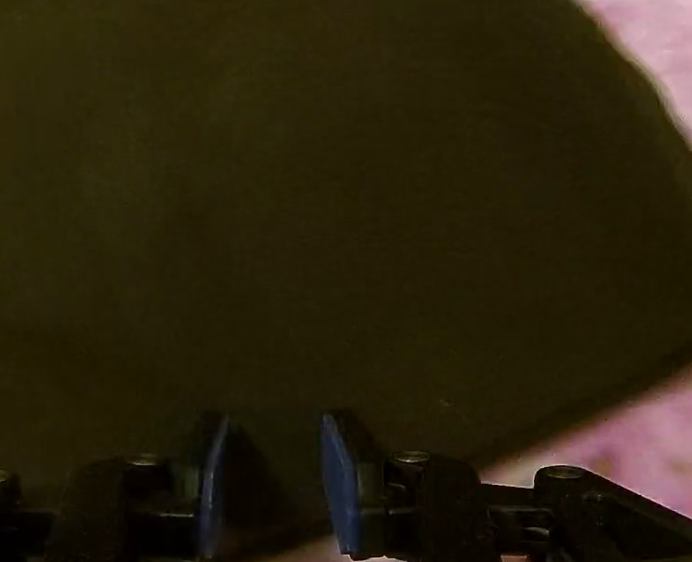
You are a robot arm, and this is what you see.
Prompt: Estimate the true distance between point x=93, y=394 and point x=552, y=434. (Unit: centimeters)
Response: 11.5 cm

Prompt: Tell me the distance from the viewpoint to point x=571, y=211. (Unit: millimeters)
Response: 160 mm

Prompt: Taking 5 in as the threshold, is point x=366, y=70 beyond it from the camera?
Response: yes

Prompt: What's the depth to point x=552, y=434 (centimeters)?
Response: 15.1 cm

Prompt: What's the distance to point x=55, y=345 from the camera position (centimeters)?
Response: 17.7 cm

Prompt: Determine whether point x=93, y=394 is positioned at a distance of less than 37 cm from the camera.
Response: yes

